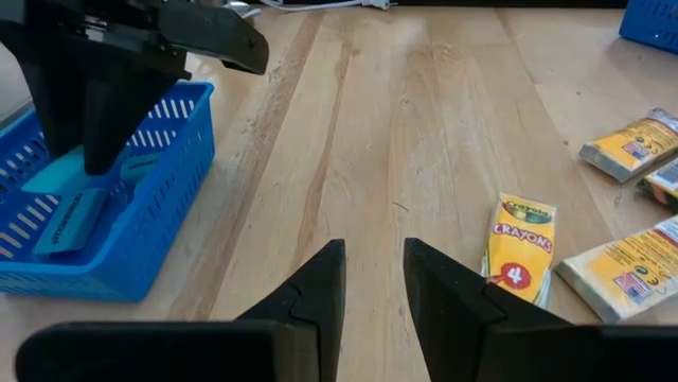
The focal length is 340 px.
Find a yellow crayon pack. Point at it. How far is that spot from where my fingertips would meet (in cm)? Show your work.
Where the fingertips would meet: at (374, 250), depth ≈ 10.9 cm
Yellow crayon pack: at (519, 246), depth ≈ 19.7 cm
Forward = object depth - fingertip depth = 19.7 - 10.9 = 8.8 cm
Right of the fingertips ≈ 9.3 cm
Down from the fingertips ≈ 1.3 cm
Straight-line distance = sqrt(forward^2 + right^2 + down^2) = sqrt(8.8^2 + 9.3^2 + 1.3^2) = 12.9 cm
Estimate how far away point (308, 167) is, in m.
0.273
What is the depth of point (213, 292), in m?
0.200
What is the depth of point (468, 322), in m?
0.063
